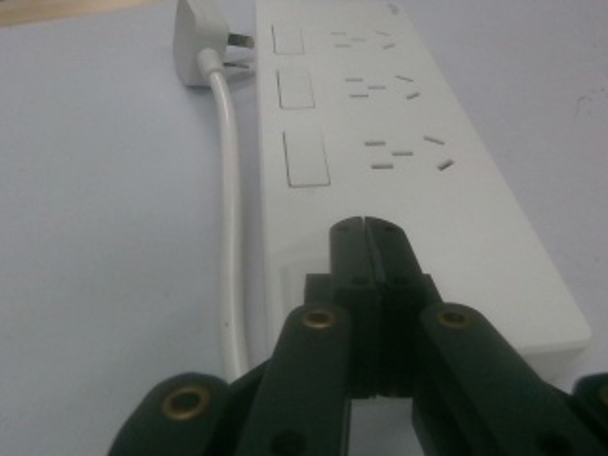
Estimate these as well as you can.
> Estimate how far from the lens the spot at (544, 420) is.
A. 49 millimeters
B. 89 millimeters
A.
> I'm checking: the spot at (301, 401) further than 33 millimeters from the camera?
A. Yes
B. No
A.
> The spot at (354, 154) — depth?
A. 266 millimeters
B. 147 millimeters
B.
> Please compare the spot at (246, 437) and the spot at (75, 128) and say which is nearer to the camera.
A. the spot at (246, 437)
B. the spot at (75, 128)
A.
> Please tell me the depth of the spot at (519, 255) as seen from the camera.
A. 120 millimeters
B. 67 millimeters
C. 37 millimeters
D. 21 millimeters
A.
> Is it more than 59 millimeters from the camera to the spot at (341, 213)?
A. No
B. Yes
B.
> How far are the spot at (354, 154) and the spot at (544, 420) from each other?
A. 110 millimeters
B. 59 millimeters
A.
